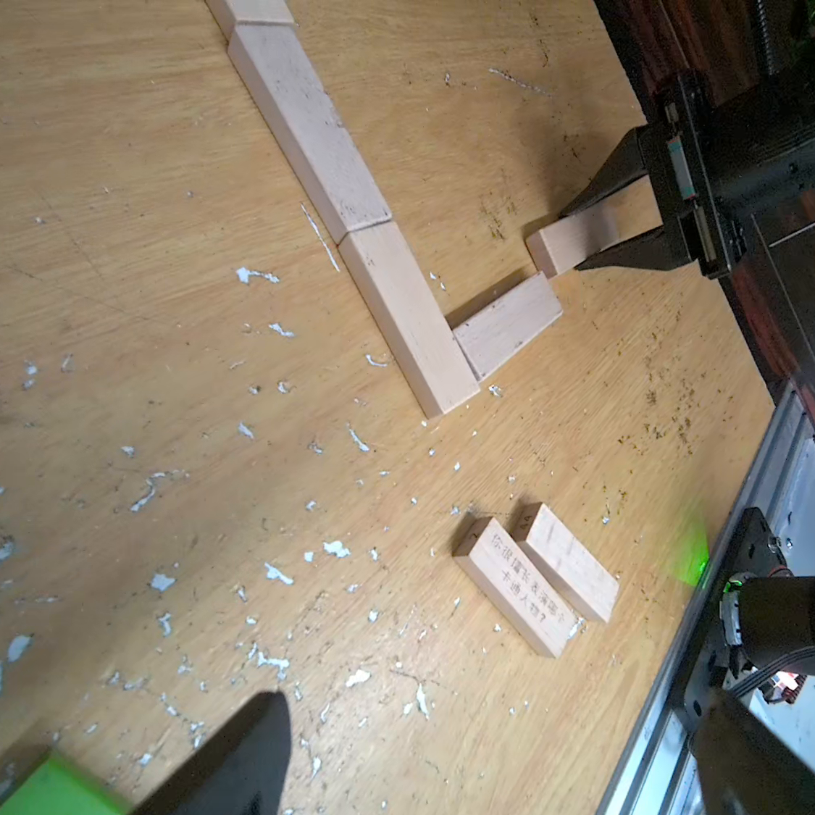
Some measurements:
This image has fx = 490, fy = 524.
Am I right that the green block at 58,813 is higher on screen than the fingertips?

No

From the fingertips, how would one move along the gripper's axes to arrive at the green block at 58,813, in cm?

Left 11.3 cm, then down 5.4 cm, then forward 1.1 cm

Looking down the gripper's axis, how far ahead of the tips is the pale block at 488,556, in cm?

About 12.5 cm

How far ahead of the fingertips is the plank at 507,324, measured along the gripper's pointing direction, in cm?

About 21.4 cm

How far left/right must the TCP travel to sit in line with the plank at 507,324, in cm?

Right 1.5 cm

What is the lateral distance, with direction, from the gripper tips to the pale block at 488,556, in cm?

Right 0.4 cm

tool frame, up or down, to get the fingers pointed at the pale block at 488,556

Down

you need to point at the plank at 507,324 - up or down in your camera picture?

Up

